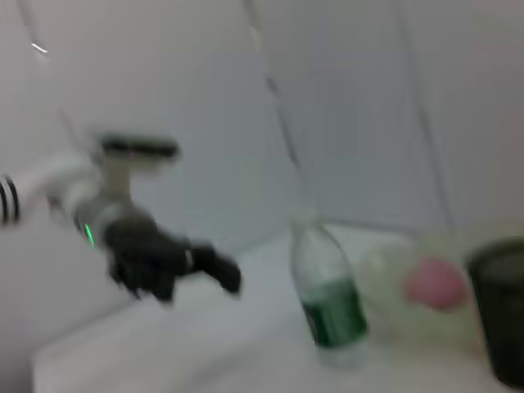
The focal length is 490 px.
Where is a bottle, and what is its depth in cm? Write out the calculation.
Position in the image: (321, 268)
Edges: (305, 217), (349, 366)
Size in the image = sqrt((349 - 305)^2 + (366 - 217)^2) = 155 px
Actual size ≈ 15.4 cm
Depth = focal length * actual size / size in the image = 490 * 15.4 / 155 = 48.7 cm
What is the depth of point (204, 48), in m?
0.981
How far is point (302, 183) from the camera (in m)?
1.094
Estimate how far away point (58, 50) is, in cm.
87.3
